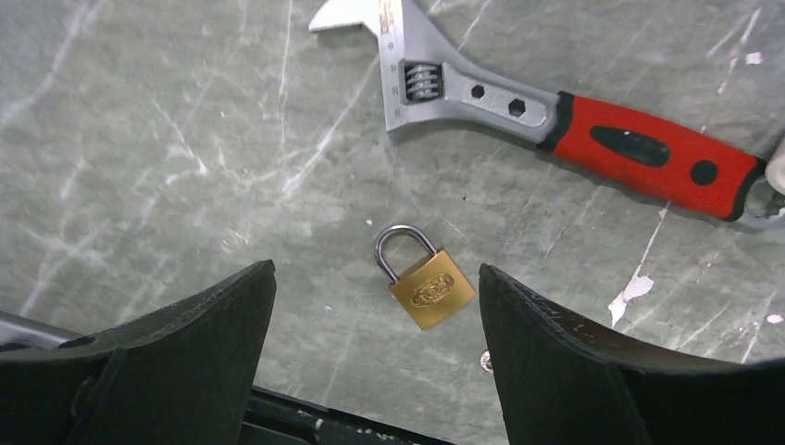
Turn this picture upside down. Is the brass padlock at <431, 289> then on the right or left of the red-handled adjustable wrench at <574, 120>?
Right.
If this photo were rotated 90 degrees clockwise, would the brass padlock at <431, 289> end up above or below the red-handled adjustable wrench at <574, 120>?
Above.
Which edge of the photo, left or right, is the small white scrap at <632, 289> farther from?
Left.
